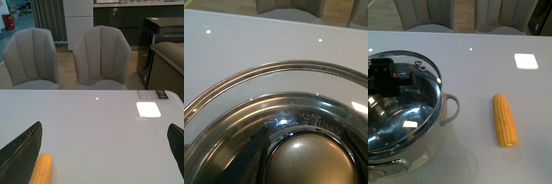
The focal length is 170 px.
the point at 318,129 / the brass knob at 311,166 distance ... 1.9 cm
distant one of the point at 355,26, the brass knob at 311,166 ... the point at 355,26
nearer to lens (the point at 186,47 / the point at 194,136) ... the point at 194,136
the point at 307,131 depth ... 8.4 cm
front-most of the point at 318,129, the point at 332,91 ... the point at 318,129
